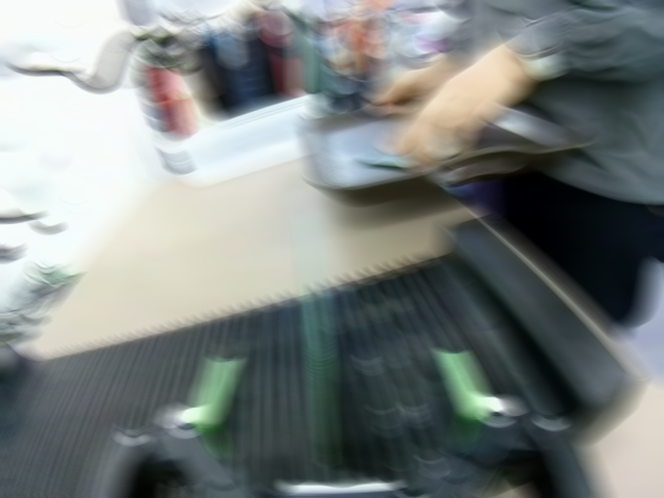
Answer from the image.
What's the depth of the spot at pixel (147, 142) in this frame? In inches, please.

75.3 in

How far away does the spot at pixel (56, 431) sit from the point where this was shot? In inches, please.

7.9 in

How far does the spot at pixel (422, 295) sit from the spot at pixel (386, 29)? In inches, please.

125.8 in

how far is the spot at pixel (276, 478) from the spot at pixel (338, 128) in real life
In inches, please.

22.8 in

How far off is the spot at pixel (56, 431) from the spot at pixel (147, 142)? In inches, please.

81.9 in

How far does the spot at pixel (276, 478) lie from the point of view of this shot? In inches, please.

6.2 in

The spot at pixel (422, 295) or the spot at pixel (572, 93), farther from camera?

the spot at pixel (572, 93)

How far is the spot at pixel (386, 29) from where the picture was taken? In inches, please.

108.0 in

